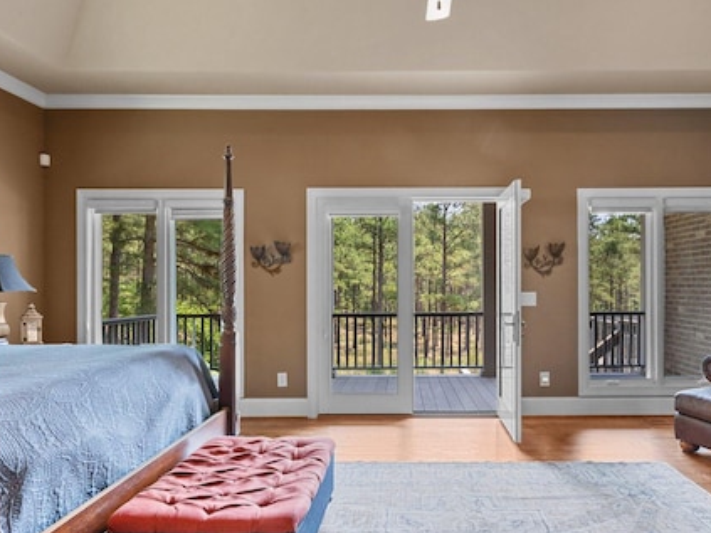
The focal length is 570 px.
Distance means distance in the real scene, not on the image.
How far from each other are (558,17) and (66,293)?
5063 millimetres

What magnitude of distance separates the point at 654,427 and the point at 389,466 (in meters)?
2.54

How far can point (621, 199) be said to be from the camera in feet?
17.4

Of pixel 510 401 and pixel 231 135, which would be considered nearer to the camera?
pixel 510 401

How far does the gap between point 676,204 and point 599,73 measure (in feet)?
5.12

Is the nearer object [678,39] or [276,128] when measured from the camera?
[678,39]

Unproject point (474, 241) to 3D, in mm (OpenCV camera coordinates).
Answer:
(1712, -358, 8025)

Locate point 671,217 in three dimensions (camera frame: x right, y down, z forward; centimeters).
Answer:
(310, -48, 535)

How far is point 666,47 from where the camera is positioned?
4.51m

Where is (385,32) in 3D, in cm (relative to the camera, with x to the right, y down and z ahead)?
(26, -189, 466)

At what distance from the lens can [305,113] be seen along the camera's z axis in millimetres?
5559

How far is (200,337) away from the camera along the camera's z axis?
5.99 metres

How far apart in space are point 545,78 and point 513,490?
3.41 meters

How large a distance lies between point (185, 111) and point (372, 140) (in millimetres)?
1787

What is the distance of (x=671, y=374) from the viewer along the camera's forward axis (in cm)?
531

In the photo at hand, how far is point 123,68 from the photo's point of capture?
494 centimetres

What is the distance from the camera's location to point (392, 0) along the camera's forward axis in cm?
451

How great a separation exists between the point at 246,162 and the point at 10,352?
277cm

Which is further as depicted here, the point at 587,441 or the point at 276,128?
the point at 276,128

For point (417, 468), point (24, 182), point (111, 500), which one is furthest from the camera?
point (24, 182)

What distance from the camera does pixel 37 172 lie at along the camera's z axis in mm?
5680

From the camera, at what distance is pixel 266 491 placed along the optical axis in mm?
2356

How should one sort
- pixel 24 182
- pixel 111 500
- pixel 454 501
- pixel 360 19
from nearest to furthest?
pixel 111 500
pixel 454 501
pixel 360 19
pixel 24 182
